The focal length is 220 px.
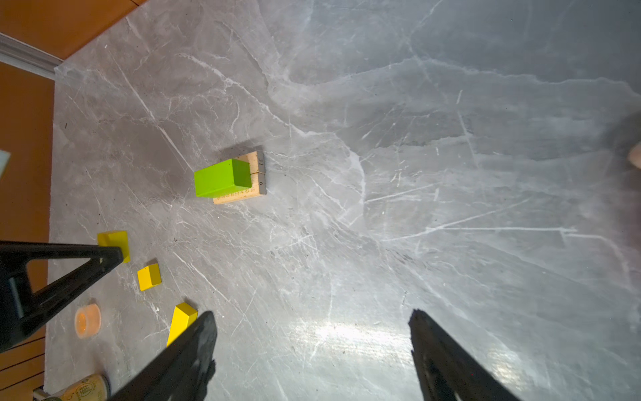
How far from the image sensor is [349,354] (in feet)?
0.747

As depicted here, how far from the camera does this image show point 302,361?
0.812ft

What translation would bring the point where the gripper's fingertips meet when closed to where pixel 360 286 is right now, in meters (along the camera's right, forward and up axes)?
(0.049, 0.132, -0.037)

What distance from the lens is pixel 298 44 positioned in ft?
0.894

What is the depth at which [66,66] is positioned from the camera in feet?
1.750

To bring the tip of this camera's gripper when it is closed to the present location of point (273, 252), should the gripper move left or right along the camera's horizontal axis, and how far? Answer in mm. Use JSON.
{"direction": "left", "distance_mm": 47}

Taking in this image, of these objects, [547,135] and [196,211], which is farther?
[196,211]

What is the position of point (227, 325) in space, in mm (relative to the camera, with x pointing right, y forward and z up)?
(-112, 293, -159)

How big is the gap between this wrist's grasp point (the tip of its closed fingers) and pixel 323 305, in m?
0.160

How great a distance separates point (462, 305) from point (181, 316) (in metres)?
0.337

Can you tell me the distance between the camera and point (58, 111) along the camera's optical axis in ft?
1.767

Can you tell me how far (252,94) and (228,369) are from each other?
33.5 cm

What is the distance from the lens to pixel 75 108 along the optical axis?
0.501 meters

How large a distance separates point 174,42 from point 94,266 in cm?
33.7

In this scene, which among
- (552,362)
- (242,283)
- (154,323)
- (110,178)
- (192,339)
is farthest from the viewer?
(110,178)

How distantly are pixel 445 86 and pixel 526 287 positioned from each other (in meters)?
0.170

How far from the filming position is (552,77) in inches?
6.92

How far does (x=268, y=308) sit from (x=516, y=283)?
242 millimetres

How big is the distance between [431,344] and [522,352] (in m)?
0.168

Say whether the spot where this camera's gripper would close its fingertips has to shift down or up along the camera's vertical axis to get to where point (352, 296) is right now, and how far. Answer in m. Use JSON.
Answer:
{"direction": "down", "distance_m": 0.047}

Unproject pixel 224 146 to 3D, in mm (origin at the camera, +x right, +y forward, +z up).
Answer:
(-124, 312, 62)

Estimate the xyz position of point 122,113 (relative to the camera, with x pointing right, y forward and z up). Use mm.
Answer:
(-359, 422, 143)

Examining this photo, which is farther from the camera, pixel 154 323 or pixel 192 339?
pixel 154 323

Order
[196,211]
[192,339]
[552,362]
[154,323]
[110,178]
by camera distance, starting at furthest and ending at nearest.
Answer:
[110,178]
[154,323]
[196,211]
[552,362]
[192,339]

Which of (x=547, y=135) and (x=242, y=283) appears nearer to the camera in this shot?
(x=547, y=135)

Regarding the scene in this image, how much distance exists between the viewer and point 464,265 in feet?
0.631

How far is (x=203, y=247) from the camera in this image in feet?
1.044
